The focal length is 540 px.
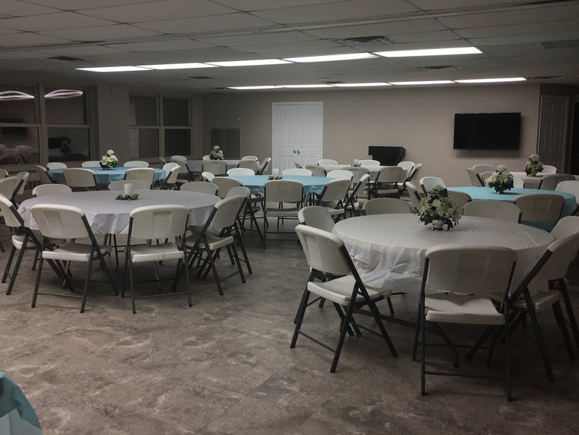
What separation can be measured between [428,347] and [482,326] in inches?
24.2

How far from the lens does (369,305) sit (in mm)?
3372

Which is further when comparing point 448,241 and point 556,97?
point 556,97

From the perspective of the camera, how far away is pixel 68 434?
259 cm

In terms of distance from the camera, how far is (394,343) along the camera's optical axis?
376 centimetres

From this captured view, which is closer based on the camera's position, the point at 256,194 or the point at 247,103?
the point at 256,194

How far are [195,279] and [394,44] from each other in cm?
337

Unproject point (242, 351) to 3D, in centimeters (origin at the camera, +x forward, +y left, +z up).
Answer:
(357, 31, -87)

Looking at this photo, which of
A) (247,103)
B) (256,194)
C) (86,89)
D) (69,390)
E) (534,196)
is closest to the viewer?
(69,390)

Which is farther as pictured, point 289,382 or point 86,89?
point 86,89

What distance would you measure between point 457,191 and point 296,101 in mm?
8663

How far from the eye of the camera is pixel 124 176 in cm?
822

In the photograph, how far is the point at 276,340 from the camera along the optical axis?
12.4 ft

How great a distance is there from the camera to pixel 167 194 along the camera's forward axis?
5.64 m

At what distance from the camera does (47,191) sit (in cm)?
579

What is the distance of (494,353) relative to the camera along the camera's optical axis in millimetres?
3615

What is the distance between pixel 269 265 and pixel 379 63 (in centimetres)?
363

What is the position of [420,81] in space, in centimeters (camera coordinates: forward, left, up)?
(1066, -259, 268)

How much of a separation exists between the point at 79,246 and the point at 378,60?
15.7ft

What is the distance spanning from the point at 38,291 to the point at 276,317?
2.10 m

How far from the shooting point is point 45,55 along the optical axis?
23.8 feet

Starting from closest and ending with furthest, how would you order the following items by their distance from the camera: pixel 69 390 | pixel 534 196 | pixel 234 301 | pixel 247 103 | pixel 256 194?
1. pixel 69 390
2. pixel 234 301
3. pixel 534 196
4. pixel 256 194
5. pixel 247 103

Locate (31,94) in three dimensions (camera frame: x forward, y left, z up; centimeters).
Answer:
(1051, 507, 241)
